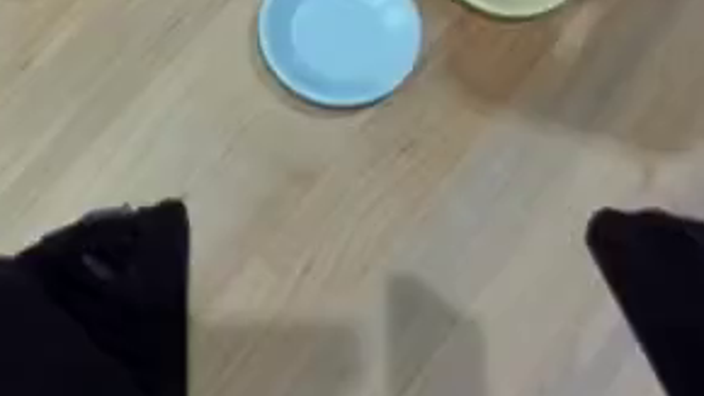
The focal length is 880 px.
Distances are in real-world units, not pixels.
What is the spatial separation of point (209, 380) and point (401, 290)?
9.7 cm

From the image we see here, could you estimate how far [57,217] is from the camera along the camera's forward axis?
39.2 centimetres

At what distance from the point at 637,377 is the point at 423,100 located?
15.8 cm

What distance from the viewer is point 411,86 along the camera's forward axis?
1.454 feet

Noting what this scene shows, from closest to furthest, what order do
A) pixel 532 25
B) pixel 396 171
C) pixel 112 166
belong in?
1. pixel 112 166
2. pixel 396 171
3. pixel 532 25

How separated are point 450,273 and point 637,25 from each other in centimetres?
16.4

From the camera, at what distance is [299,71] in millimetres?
427

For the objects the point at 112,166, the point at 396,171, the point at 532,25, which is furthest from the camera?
the point at 532,25

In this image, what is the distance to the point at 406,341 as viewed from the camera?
1.355 feet

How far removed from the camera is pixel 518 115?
0.451 m

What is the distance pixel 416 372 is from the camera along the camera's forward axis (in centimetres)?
41.1

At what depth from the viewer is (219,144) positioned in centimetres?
41.6

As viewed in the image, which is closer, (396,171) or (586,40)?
(396,171)

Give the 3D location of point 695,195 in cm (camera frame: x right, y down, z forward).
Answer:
(16.1, -0.2, 45.9)

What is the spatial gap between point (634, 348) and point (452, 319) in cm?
8.4

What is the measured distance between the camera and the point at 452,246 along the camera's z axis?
1.406 ft

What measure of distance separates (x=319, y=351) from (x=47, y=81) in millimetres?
180

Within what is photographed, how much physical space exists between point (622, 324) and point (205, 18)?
242mm

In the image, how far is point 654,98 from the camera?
18.43 inches

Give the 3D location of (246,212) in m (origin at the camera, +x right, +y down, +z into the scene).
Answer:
(-0.049, 0.007, 0.411)

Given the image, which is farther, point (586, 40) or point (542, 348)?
point (586, 40)

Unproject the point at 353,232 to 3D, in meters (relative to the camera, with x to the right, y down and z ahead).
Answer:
(0.000, 0.016, 0.420)

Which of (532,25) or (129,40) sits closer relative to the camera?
(129,40)
